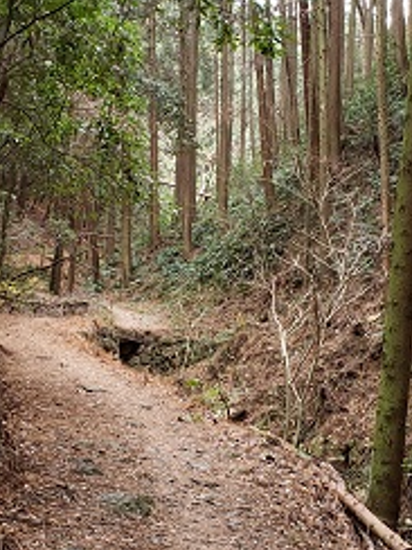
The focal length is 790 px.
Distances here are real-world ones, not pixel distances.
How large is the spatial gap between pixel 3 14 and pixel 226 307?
11.9 meters

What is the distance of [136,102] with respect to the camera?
9.81 metres

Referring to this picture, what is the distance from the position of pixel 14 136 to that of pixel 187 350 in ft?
22.8

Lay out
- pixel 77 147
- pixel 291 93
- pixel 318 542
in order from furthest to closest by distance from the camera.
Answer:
pixel 291 93
pixel 77 147
pixel 318 542

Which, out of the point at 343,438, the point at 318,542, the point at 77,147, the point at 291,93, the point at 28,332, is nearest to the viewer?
the point at 318,542

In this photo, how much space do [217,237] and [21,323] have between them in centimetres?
762

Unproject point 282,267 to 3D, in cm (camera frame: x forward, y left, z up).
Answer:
(1777, -170, 16)

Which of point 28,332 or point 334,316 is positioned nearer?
point 334,316

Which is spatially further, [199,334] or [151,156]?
[151,156]

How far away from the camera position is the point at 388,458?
7227mm

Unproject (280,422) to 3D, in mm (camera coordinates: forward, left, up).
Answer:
(12226, -1143, -2290)

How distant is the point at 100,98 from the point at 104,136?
2.51 ft

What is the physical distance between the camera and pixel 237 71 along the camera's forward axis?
48545 mm

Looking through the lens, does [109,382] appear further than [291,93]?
No

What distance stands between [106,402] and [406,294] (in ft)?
18.7

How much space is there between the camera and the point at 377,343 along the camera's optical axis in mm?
12857

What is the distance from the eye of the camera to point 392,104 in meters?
20.3

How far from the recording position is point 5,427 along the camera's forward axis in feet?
26.6

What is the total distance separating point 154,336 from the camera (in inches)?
699

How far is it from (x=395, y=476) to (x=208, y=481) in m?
2.21

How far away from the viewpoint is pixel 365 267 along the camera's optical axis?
45.4ft

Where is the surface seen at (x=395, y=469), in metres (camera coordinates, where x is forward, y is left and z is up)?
(7.24, -1.72, -1.78)

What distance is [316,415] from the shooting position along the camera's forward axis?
12.0 meters
